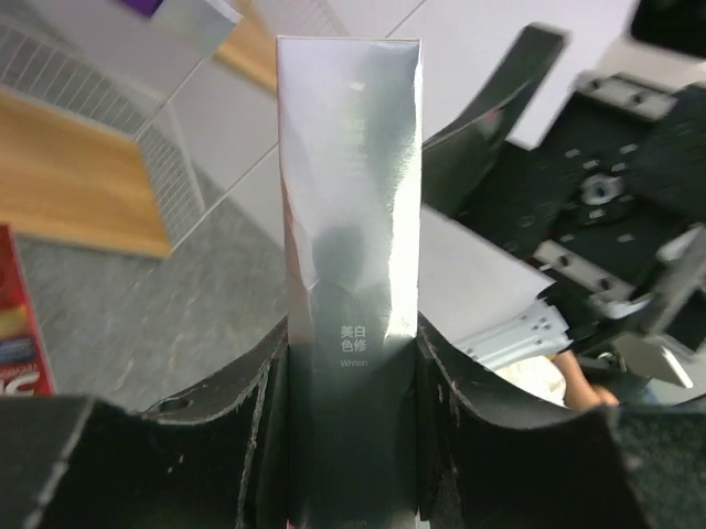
Input: Which one's further back, the surface at 660,249 or the surface at 216,236?
Output: The surface at 216,236.
Input: Depth reading at the surface at 306,171 in cm?
Output: 10.6 cm.
Input: Say the depth of the surface at 253,127. Give it in cm.
Output: 67.4 cm.
Input: Can you measure the surface at 323,168 to the surface at 216,236 in cm?
Output: 55.3 cm.
